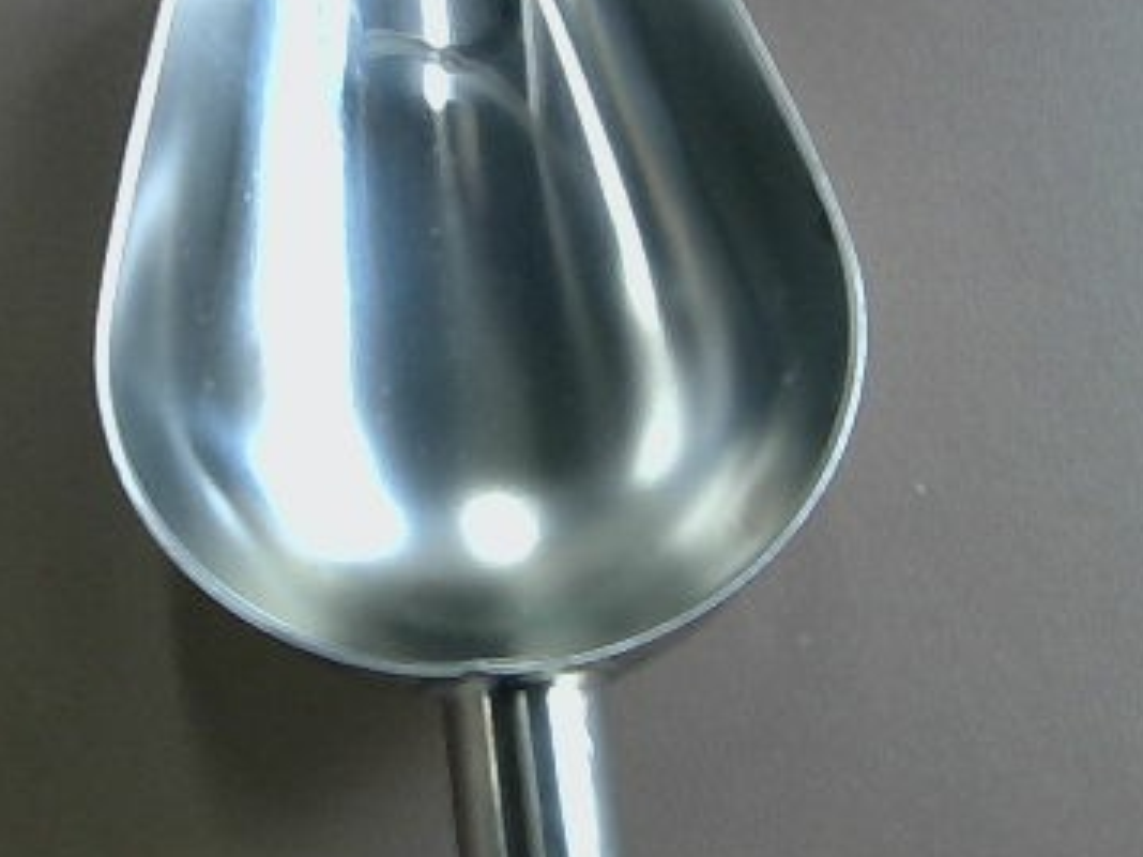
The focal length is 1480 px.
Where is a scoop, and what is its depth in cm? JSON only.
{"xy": [563, 467], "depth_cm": 20.2}
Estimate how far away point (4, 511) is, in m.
0.227
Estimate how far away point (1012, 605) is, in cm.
21.1
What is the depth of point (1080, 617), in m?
0.209
